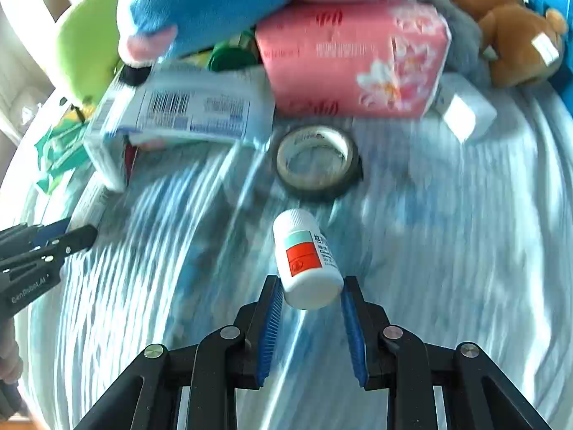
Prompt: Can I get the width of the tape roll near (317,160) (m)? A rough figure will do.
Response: Roughly 0.05 meters

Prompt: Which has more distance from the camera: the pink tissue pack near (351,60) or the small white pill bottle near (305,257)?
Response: The pink tissue pack

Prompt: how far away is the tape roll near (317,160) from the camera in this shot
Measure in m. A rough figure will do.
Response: Roughly 0.17 meters

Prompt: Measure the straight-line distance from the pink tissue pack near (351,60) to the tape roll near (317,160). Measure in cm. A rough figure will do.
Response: Roughly 7 centimeters

